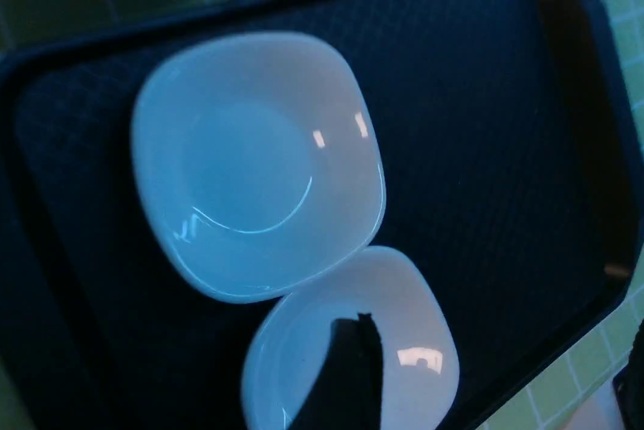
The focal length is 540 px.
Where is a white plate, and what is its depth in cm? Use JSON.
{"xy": [257, 168], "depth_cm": 28.3}
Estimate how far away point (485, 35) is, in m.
0.37
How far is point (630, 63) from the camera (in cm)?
46.4
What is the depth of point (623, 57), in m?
0.46
